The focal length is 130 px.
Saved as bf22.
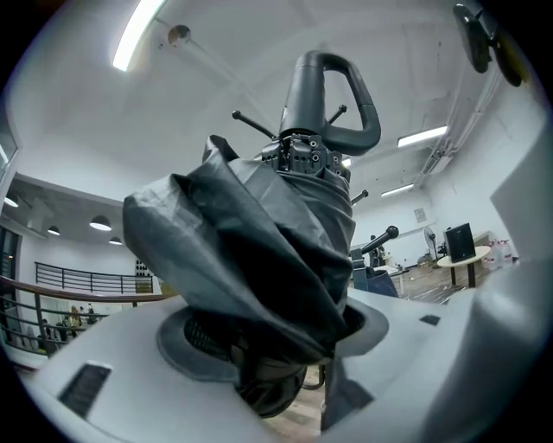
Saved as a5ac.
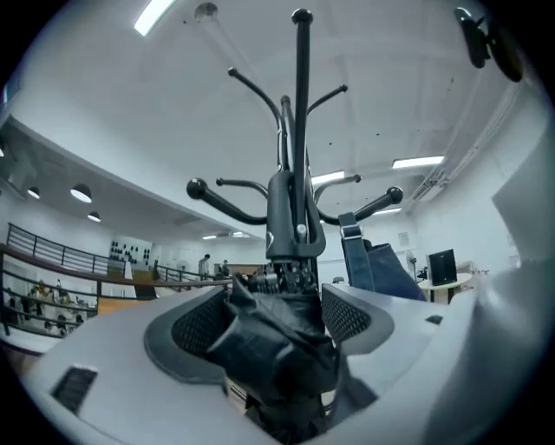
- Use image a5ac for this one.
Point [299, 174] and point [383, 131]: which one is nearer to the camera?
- Point [299, 174].
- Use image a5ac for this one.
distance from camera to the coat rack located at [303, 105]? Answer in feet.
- 0.4 ft.
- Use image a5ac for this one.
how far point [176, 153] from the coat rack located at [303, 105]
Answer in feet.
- 9.3 ft.
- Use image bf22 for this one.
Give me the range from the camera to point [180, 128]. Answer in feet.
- 5.7 ft.
